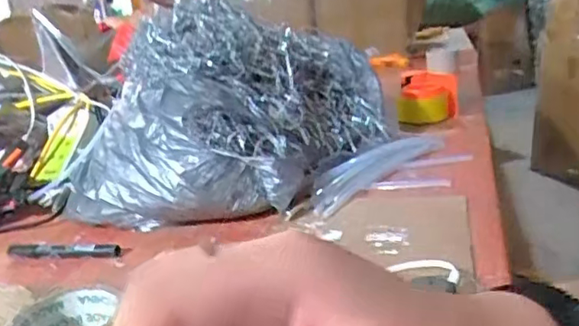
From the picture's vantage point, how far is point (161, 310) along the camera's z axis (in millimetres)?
164

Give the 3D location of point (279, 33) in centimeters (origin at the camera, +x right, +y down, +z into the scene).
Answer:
(-1.3, -18.2, 79.0)

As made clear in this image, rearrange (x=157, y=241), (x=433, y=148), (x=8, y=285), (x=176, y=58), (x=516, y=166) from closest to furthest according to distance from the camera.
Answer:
1. (x=8, y=285)
2. (x=157, y=241)
3. (x=176, y=58)
4. (x=433, y=148)
5. (x=516, y=166)

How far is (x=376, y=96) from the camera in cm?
83.6

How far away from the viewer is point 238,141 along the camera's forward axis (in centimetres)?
66.8

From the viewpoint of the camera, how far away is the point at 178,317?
164 mm

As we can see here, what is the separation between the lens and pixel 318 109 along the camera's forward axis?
2.632ft

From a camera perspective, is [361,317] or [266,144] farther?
[266,144]

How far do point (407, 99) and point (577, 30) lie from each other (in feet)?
5.900

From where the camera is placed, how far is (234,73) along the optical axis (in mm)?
715

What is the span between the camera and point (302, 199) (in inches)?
28.21

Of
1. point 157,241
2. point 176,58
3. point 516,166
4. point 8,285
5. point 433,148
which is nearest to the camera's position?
point 8,285

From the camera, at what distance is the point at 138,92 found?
691 mm

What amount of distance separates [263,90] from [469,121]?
394mm

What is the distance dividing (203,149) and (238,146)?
0.173 feet

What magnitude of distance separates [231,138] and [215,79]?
0.293 feet

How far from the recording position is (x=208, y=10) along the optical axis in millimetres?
773

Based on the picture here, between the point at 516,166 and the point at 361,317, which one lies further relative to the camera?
the point at 516,166

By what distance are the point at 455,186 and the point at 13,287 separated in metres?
0.493

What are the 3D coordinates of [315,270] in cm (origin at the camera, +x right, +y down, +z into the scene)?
(0.8, 3.3, 17.5)

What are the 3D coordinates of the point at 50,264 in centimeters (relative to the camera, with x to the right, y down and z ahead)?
(-26.0, 11.0, 61.4)

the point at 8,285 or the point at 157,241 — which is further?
the point at 157,241

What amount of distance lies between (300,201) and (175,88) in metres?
0.206
